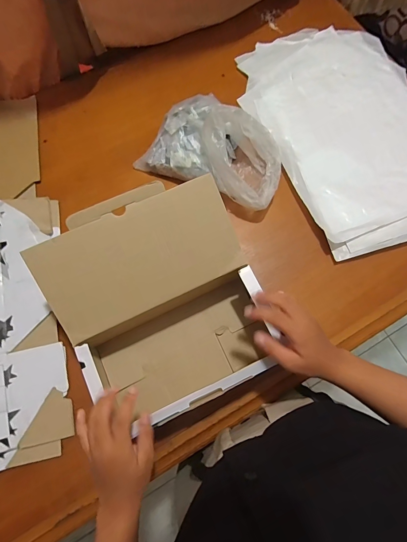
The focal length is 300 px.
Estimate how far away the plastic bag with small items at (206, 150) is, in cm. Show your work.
Opposite edges: (158, 131), (281, 174)
Physical size ≈ 23.8 cm
Apparent size = √((281 - 158)² + (174 - 131)²) = 130 px
Distance from the camera = focal length · physical size / apparent size = 300 · 23.8 / 130 = 54.9 cm
